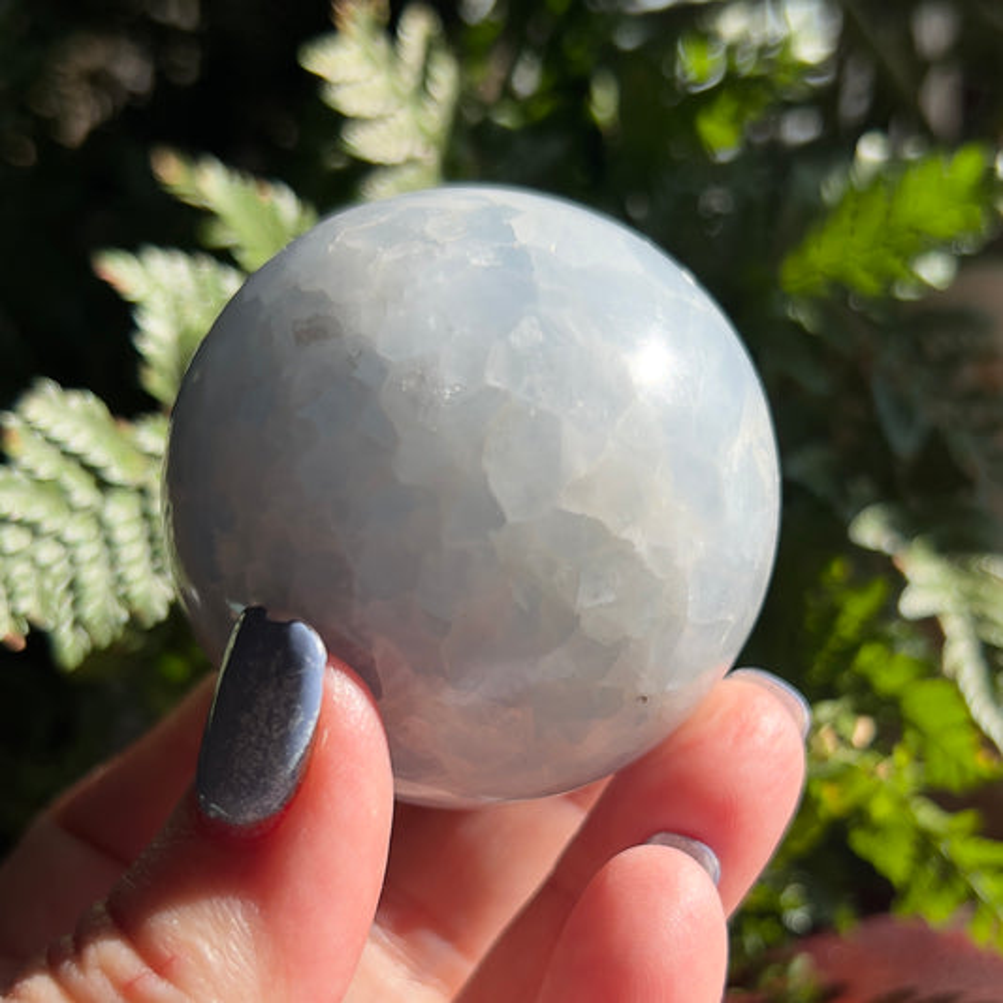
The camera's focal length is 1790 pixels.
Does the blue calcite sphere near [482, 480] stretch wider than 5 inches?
no
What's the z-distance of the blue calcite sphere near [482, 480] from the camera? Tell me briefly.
6.4 inches.
